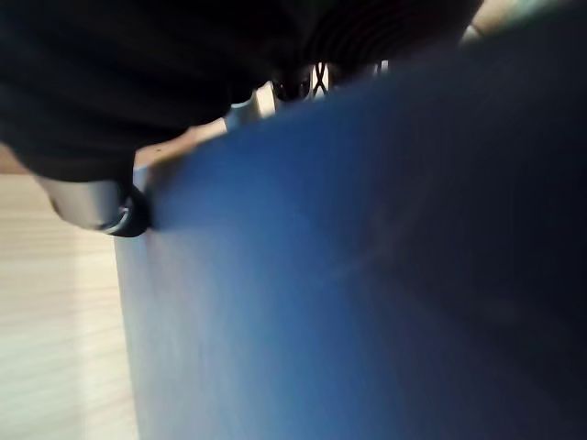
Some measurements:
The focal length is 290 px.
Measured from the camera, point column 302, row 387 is 0.068 meters away.
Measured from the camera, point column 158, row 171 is 0.108 meters away.
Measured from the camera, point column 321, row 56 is 0.068 meters away.
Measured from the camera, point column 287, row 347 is 0.072 meters away.
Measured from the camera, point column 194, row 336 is 0.115 meters away.
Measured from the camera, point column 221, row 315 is 0.096 meters away.
